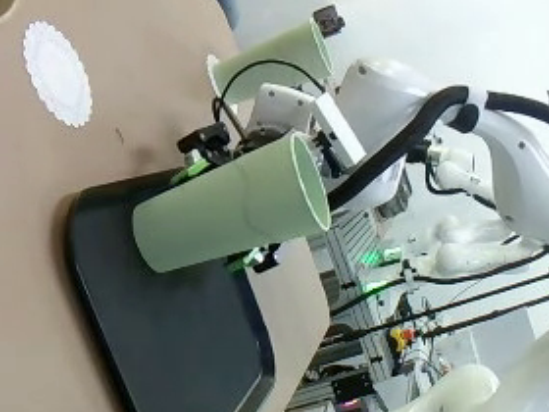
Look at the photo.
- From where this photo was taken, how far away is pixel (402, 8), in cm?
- About 337.7 cm
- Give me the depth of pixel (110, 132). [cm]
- About 64.5 cm
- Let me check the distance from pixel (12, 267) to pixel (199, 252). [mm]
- About 193 mm
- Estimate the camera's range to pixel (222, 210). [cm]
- About 57.0 cm
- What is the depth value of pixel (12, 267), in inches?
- About 16.9 in
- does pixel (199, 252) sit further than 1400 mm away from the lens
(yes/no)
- No
